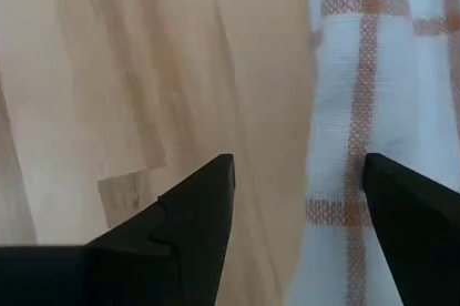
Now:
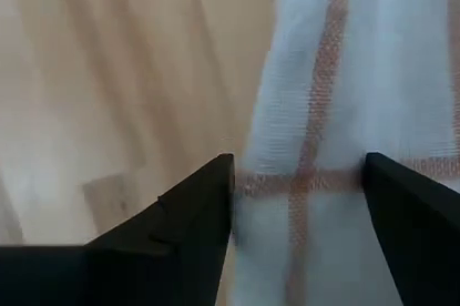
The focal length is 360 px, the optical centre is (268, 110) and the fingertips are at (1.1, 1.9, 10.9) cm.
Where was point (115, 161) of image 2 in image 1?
[134, 160]
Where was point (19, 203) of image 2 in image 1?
[36, 202]
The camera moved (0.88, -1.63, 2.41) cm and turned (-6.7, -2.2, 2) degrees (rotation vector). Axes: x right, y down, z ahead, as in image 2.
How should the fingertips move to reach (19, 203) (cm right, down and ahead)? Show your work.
Match in image 1: (36, 202)
Lens distortion: small
Corrected for the turn = (36, 202) rotated by (6.7, 2.2, -2) degrees = (63, 164)
Shift in x = 63 − 19 = 44 px
Pixels from centre = 63 − 268 = -205 px
Depth = (focal length × move right − pixels from centre × move ahead) ÷ shift = (360 × 0.88 − (-205) × 2.41) ÷ 44 = (316.8 − (-494.05)) ÷ 44 = 810.85 ÷ 44 = 18.4 cm
Right of the camera ≈ -12.9 cm
Down from the camera ≈ 4.8 cm
From the fingertips = (right, down, depth) − fingertips = (-12.9, 4.8, 18.4) − (1.1, 1.9, 10.9) = (-14.0, 2.9, 7.5) cm
Between the fingers? no
